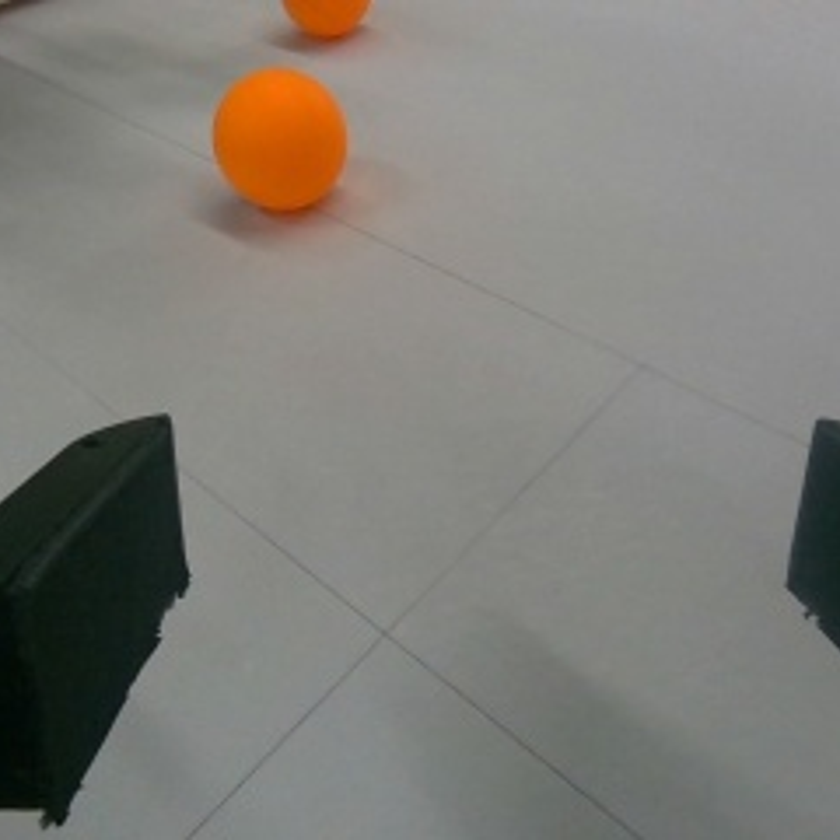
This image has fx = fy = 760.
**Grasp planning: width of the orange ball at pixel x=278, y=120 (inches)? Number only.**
1.4

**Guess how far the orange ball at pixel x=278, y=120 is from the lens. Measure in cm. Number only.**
21.2

